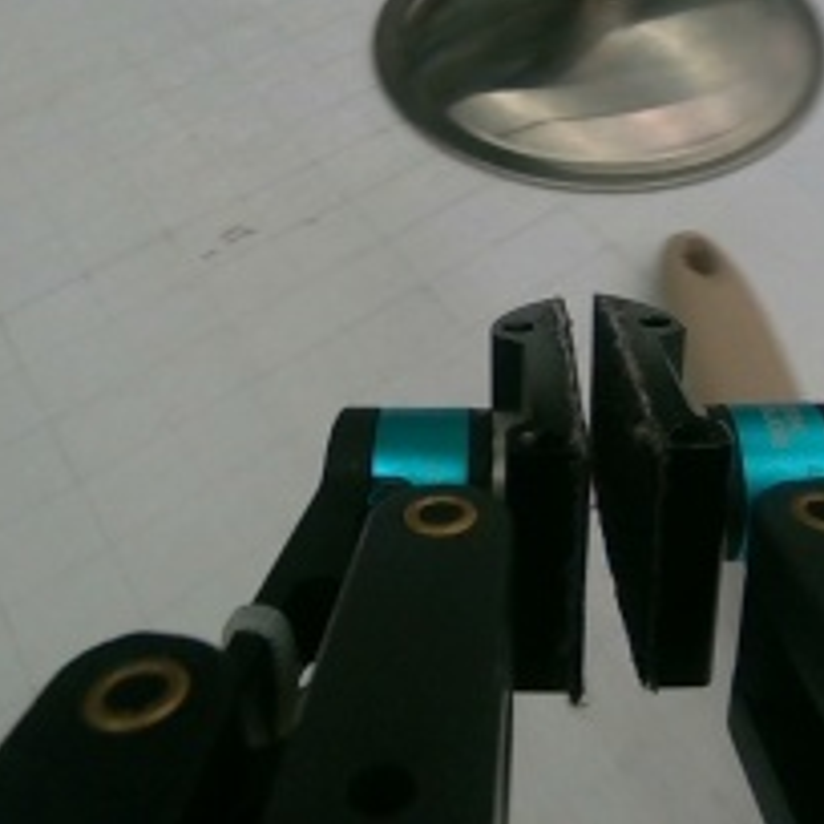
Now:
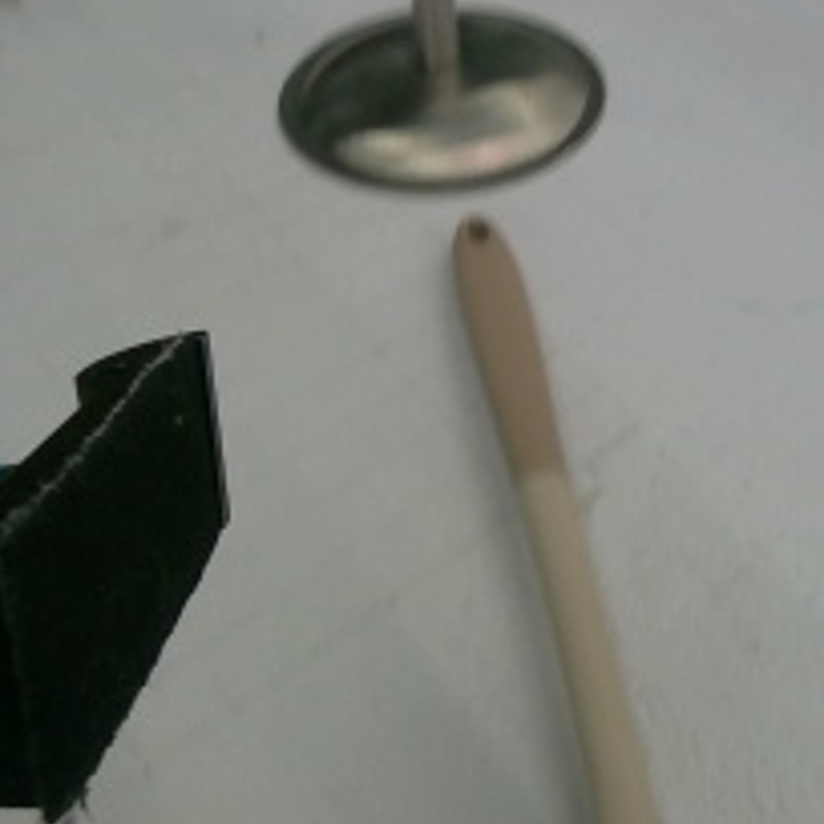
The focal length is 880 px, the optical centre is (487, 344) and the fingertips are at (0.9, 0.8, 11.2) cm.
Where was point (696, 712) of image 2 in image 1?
out of view
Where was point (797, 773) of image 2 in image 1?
out of view
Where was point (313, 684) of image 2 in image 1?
out of view
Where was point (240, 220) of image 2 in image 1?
[333, 222]
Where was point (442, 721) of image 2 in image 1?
out of view
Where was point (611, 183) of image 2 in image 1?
out of view
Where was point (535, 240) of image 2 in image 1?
[769, 270]
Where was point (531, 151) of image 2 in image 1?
[735, 133]
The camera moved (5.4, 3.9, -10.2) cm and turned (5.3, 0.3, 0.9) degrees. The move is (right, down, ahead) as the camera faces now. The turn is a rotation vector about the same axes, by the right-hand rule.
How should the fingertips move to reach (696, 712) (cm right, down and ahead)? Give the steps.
Match in image 1: out of view, so can't triangulate
Depth ≈ 21.8 cm
Right of the camera = (x - centre x) · depth / focal length = (696 - 487) · 21.8 / 880 = 5.2 cm
Down from the camera = (y - centre y) · depth / focal length = (712 - 344) · 21.8 / 880 = 9.1 cm
From the fingertips = (right, down, depth) - fingertips = (5.2, 9.1, 21.8) - (0.9, 0.8, 11.2) = (4.3, 8.3, 10.6) cm
Between the fingers? no
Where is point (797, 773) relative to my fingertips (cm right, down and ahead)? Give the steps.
Match in image 1: out of view, so can't triangulate
Depth ≈ 20.8 cm
Right of the camera = (x - centre x) · depth / focal length = (797 - 487) · 20.8 / 880 = 7.3 cm
Down from the camera = (y - centre y) · depth / focal length = (773 - 344) · 20.8 / 880 = 10.1 cm
From the fingertips = (right, down, depth) - fingertips = (7.3, 10.1, 20.8) - (0.9, 0.8, 11.2) = (6.4, 9.3, 9.6) cm
Between the fingers? no
